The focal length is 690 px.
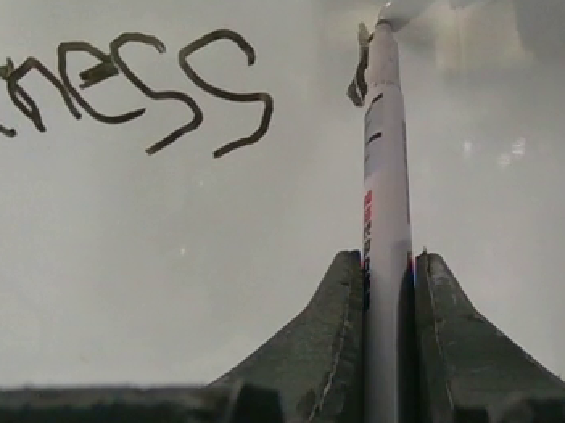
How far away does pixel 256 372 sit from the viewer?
87 mm

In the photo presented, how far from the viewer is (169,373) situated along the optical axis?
0.323m

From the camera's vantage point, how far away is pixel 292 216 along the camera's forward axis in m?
0.245

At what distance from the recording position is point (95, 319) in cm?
30.8

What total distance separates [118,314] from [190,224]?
68mm

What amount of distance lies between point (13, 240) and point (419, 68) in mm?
176

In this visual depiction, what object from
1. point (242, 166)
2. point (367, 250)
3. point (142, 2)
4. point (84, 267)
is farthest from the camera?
point (84, 267)

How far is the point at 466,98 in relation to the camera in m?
0.198

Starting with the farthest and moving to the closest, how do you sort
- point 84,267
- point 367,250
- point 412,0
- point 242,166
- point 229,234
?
point 84,267, point 229,234, point 242,166, point 412,0, point 367,250

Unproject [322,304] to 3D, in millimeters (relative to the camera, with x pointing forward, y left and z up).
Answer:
(111, -7, -15)

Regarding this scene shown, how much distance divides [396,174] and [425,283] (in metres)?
0.045

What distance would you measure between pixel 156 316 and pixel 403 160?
16.6 cm

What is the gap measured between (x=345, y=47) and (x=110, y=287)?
5.87 inches

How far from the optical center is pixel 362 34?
193 mm

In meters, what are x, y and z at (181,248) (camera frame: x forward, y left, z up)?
(0.268, 0.036, -0.014)

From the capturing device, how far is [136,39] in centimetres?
21.3

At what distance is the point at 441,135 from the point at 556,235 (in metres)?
0.055

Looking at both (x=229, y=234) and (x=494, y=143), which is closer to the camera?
(x=494, y=143)

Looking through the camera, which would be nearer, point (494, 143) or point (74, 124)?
point (494, 143)

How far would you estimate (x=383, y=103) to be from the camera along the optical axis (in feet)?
0.569

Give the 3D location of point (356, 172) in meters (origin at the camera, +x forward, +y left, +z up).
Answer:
(0.225, -0.025, 0.013)

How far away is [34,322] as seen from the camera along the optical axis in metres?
0.319

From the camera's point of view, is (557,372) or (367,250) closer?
(367,250)
